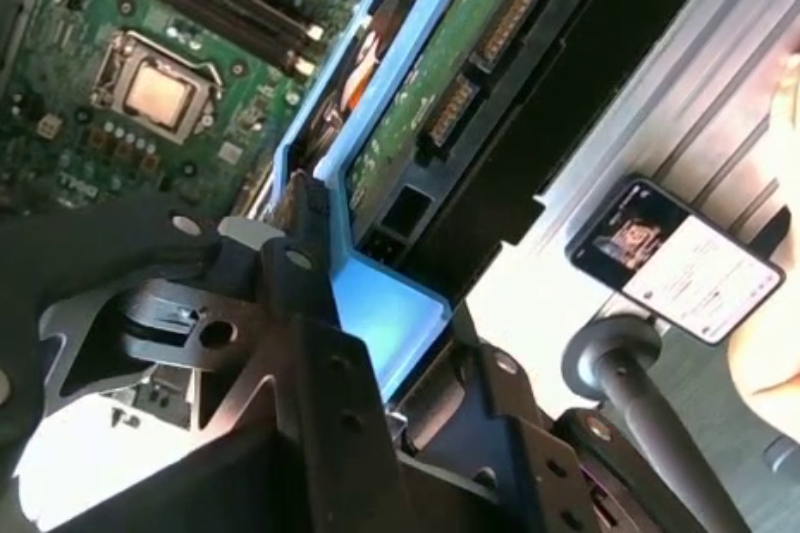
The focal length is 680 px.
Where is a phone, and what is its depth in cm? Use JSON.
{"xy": [678, 255], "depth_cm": 49.9}
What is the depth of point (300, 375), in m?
0.086
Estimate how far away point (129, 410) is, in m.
0.357
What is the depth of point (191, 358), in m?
0.109
